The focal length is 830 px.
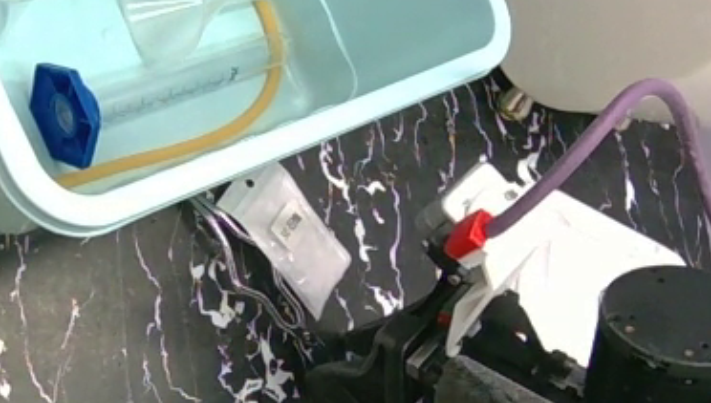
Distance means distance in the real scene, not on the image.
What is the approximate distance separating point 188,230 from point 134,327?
68 millimetres

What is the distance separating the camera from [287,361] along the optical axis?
1.634 ft

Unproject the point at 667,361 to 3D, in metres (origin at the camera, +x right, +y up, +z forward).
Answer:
(0.126, -0.067, 0.363)

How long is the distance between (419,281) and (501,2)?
20.4 cm

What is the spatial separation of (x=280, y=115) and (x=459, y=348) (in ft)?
0.644

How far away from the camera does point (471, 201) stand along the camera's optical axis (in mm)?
382

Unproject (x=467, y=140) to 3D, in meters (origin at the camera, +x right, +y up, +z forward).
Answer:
(0.079, 0.044, 0.644)

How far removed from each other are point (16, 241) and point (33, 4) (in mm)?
133

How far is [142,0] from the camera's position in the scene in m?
0.484

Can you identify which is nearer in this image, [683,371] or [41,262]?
[683,371]

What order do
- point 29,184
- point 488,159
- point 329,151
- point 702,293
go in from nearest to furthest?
point 29,184 < point 702,293 < point 329,151 < point 488,159

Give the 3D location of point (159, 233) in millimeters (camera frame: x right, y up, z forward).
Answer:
(-112, -18, 461)

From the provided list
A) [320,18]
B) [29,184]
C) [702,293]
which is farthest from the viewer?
[320,18]

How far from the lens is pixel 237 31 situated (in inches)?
20.62

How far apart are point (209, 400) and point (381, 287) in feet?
0.497

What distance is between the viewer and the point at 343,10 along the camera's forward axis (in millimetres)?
502

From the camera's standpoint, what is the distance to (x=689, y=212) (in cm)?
81.1

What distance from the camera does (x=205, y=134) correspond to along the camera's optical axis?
49.0cm

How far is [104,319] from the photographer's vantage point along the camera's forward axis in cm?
42.7

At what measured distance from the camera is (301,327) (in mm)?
509

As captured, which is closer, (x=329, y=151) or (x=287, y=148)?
(x=287, y=148)

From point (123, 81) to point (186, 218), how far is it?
87 millimetres

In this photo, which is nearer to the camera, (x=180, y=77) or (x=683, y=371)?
(x=683, y=371)
